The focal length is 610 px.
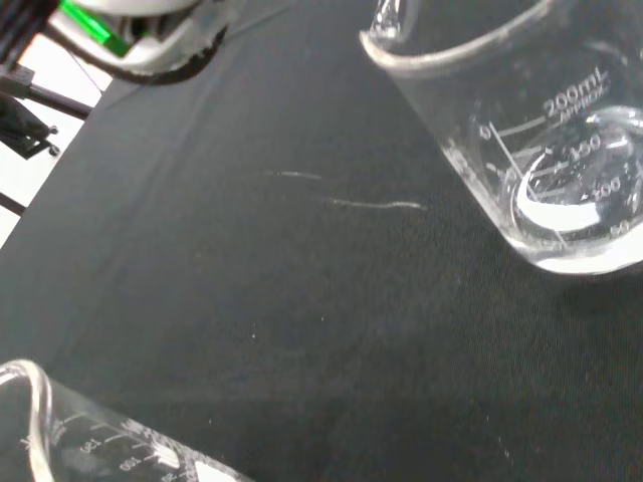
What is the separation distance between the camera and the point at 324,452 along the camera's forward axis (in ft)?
0.73

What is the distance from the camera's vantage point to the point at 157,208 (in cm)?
44.4

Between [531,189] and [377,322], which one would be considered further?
[377,322]

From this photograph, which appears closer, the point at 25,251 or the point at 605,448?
the point at 605,448

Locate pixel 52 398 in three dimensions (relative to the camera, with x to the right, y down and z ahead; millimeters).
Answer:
(-71, 41, 161)

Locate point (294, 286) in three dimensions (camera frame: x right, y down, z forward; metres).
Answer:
(-0.014, 0.021, 0.292)

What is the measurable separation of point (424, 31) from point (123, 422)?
0.497 ft

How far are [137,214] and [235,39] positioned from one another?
20.1cm

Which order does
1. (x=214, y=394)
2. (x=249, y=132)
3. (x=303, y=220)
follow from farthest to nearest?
1. (x=249, y=132)
2. (x=303, y=220)
3. (x=214, y=394)

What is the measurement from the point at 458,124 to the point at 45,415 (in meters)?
0.13

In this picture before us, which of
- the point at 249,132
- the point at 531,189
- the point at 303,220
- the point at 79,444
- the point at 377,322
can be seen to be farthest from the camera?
the point at 249,132

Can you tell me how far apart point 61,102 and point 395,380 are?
0.68 metres

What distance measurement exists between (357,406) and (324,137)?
7.16 inches

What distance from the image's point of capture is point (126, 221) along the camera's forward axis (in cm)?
46.4

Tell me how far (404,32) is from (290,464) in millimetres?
158

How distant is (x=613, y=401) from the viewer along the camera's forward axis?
6.82 inches

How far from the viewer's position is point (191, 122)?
0.51 metres

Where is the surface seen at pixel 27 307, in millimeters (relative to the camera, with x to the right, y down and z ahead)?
(-229, 51, 479)

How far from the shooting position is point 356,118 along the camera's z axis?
35.0 centimetres

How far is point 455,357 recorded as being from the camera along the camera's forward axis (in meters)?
0.21

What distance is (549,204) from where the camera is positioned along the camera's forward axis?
185mm

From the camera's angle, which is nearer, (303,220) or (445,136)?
(445,136)

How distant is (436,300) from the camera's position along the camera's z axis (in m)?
0.23
